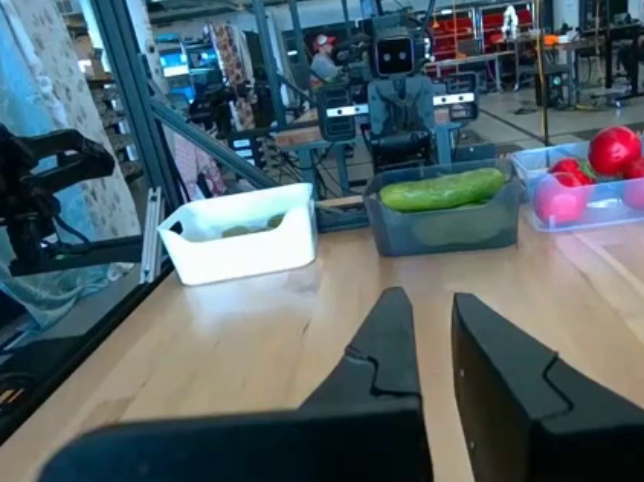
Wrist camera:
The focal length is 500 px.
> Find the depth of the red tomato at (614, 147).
approx. 26.3in
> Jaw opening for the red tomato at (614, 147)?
approx. 2.7in
